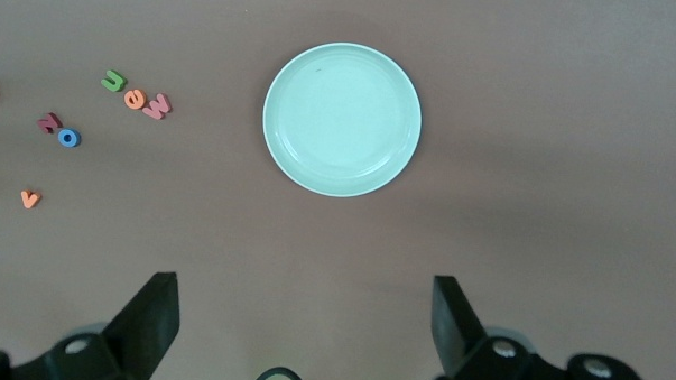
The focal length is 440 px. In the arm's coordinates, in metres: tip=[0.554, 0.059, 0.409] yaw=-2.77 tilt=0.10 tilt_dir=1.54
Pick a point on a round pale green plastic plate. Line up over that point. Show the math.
Round pale green plastic plate: at (341, 111)
Spot straight below the gripper: (338, 108)
Offset right in the picture ~ 0.004 m
Offset up in the picture ~ -0.005 m
Picture right, in the arm's axes = (cos(yaw), sin(yaw)) = (cos(-2.77), sin(-2.77)) = (-0.932, -0.363)
Picture up, in the arm's axes = (-sin(yaw), cos(yaw)) = (0.363, -0.932)
Move = offset right * picture right + offset up * picture up = 0.004 * (-0.932, -0.363) + (-0.005) * (0.363, -0.932) = (-0.006, 0.003) m
Goal = tip + move = (0.554, 0.059) + (-0.006, 0.003) = (0.548, 0.062) m
Distance to move = sqrt((-0.006)**2 + 0.003**2) = 0.007 m
Lined up already (within 0.02 m)? 0.007 < 0.02, so yes
